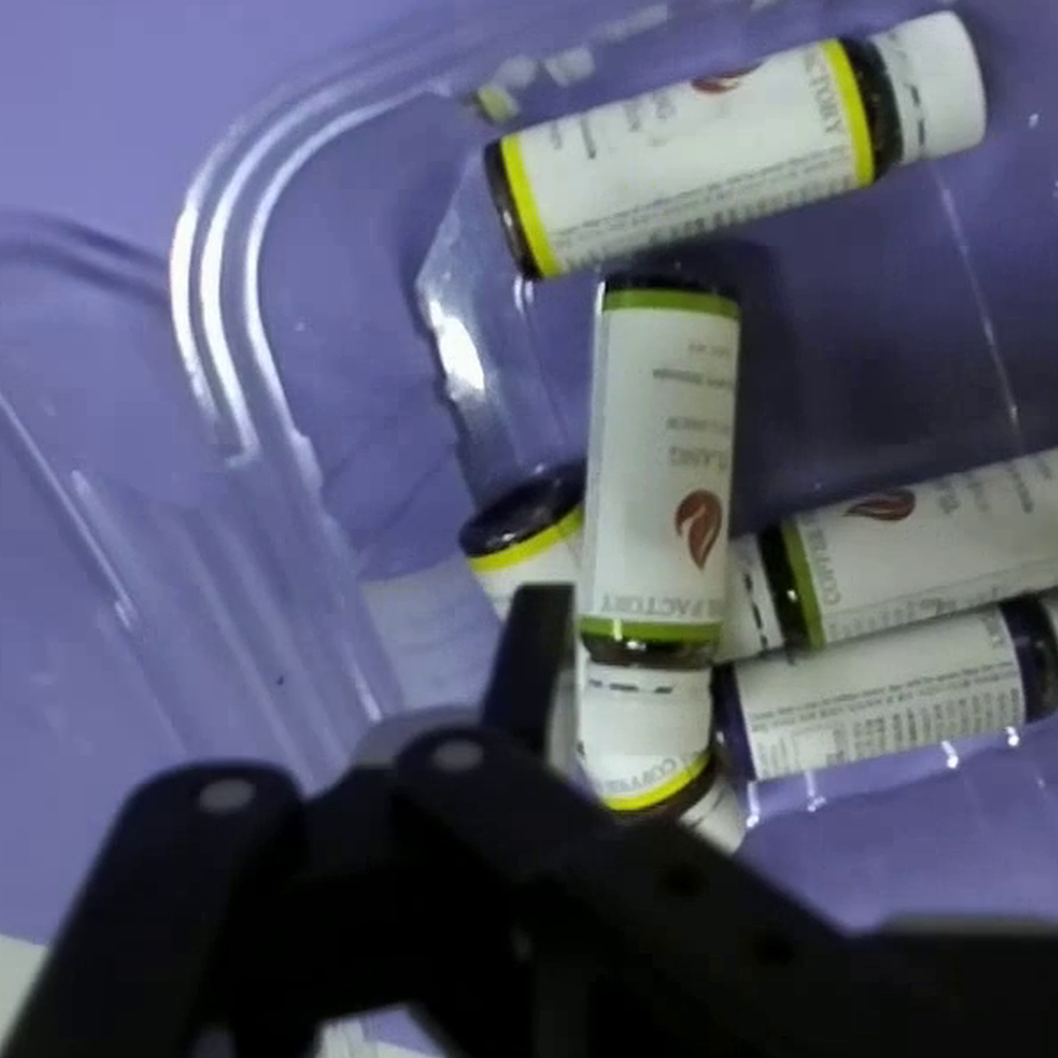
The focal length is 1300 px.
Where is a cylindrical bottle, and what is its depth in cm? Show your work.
Location: (653, 170)
Endpoints: (501, 215), (979, 72)
Apparent size = √((979 − 501)² + (215 − 72)²) = 499 px
Physical size ≈ 7.8 cm
Distance = focal length × physical size ÷ apparent size = 1300 × 7.8 ÷ 499 = 20.3 cm
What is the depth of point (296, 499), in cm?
23.7
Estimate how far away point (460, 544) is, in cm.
22.9
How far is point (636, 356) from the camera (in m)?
0.21
